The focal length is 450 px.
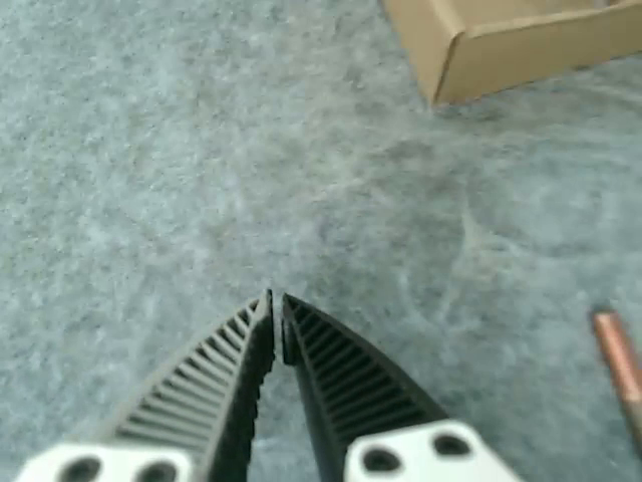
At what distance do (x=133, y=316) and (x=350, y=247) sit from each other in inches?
3.21

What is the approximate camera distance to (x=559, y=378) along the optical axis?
0.145 meters

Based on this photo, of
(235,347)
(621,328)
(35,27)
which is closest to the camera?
(235,347)

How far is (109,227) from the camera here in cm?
17.2

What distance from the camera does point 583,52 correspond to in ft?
0.533

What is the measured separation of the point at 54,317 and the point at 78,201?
4.5 centimetres

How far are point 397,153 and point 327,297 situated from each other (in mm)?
60

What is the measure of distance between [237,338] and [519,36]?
129 mm

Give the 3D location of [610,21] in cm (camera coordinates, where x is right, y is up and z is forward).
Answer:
(9.7, 7.4, 15.1)

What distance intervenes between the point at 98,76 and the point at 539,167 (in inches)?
6.98

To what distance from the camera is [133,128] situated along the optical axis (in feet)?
0.596

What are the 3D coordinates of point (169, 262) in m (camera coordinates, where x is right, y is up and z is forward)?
(-0.056, -0.007, 0.166)

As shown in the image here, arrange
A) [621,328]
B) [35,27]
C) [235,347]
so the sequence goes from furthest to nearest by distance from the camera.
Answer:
1. [35,27]
2. [621,328]
3. [235,347]

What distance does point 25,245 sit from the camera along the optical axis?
6.84 inches

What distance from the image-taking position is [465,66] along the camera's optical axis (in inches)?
6.11

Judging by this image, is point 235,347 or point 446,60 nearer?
point 235,347

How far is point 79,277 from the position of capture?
0.552 ft

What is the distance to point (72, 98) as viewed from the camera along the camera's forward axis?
0.188m

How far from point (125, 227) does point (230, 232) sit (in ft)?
0.133

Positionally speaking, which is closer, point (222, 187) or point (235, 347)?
point (235, 347)

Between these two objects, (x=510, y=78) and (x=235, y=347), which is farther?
(x=510, y=78)

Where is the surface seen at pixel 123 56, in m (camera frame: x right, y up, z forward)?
(-0.082, 0.078, 0.190)

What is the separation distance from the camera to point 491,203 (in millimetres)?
161
